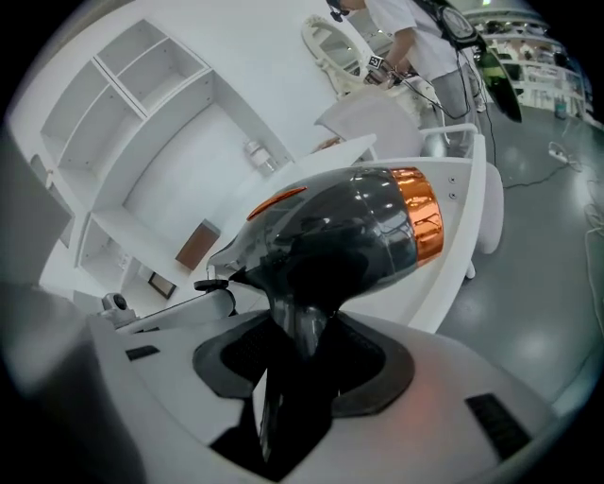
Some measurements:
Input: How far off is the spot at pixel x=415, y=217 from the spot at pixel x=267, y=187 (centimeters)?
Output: approx. 53.7 cm
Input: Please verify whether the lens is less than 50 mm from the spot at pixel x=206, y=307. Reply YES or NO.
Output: NO
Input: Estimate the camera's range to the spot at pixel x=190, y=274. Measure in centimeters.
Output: approx. 55.9 cm
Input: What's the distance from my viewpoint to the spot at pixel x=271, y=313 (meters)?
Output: approx. 0.093 m
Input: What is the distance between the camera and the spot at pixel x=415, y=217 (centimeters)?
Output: approx. 6.2 cm
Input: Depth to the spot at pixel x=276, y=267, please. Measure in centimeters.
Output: approx. 8.1 cm
